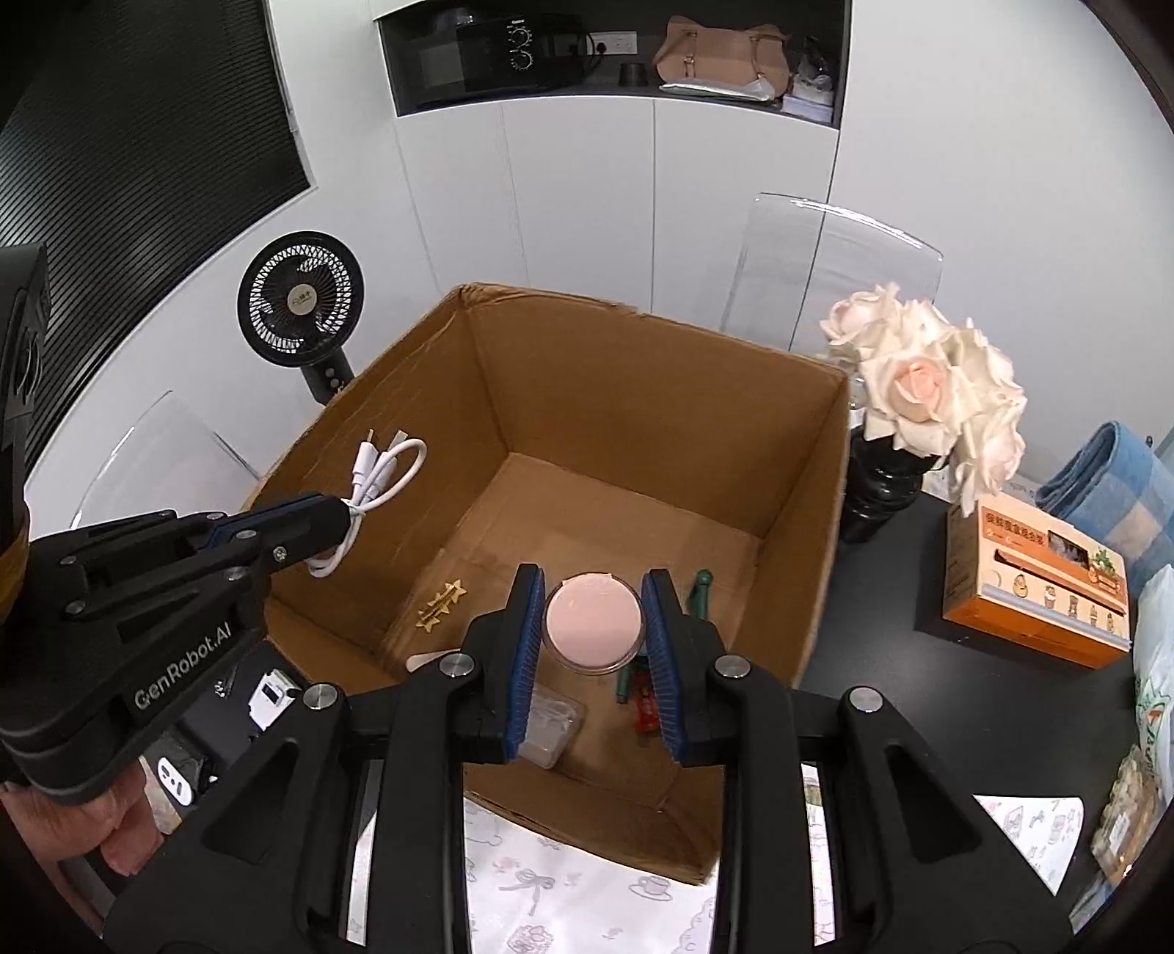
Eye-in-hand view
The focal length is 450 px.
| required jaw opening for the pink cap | 2 centimetres. |
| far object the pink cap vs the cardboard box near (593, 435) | The cardboard box. |
